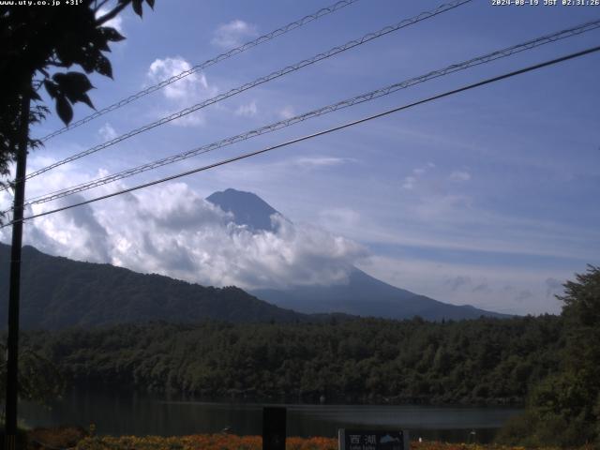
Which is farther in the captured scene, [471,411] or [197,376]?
[197,376]

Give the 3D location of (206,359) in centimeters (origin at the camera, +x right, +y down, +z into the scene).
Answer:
(-955, 1377, 7869)

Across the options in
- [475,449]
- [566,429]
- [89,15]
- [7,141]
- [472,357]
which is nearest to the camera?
[89,15]

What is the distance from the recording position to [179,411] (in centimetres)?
4809

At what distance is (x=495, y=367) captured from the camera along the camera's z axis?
67.6 metres

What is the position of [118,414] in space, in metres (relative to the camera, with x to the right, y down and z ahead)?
(-10.51, 11.00, 44.53)

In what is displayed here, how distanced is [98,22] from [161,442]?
15229mm

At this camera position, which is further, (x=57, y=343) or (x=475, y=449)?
(x=57, y=343)

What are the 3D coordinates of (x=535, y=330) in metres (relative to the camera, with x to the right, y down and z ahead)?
(20.78, 9.30, 67.75)

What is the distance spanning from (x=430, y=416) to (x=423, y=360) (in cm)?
2862

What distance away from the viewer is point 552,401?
28750mm

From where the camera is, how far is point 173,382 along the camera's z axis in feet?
262

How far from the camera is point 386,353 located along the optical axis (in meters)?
79.6

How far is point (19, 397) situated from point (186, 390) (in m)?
55.4

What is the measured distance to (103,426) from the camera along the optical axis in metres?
36.0

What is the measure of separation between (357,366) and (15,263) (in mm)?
60659

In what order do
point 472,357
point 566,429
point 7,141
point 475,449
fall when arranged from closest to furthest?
point 7,141
point 475,449
point 566,429
point 472,357

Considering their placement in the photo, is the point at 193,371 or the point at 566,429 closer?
the point at 566,429

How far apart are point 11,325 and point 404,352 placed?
205ft

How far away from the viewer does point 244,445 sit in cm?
1692

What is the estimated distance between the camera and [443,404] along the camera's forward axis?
66.4m

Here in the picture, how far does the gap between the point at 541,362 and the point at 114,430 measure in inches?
1591

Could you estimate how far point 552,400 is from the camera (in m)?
28.8
